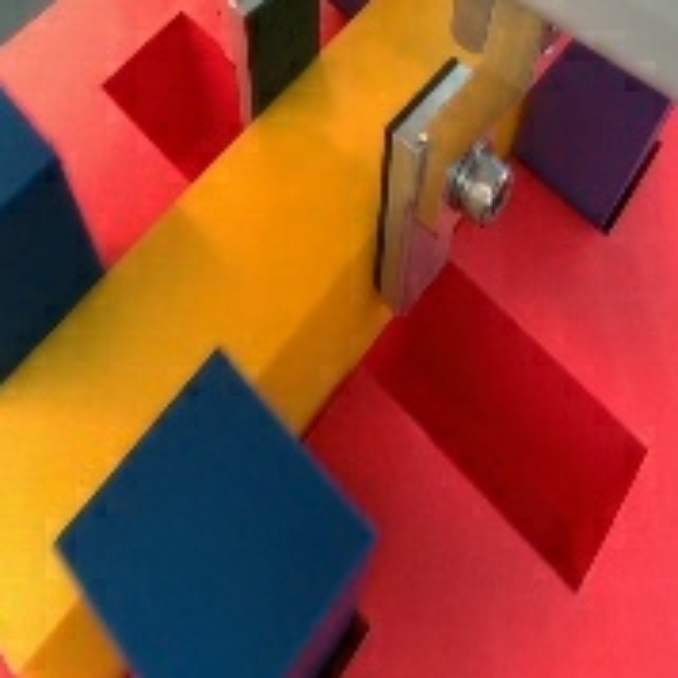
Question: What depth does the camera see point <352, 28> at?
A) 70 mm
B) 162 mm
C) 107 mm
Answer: B)

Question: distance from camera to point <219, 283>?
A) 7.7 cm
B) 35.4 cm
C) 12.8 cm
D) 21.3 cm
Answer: C)

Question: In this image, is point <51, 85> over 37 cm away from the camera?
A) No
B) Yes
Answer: A)

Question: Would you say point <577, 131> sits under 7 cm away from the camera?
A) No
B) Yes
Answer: A)

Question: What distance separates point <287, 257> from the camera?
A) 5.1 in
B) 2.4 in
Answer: A)

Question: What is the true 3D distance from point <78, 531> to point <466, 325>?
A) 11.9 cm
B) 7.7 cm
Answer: A)

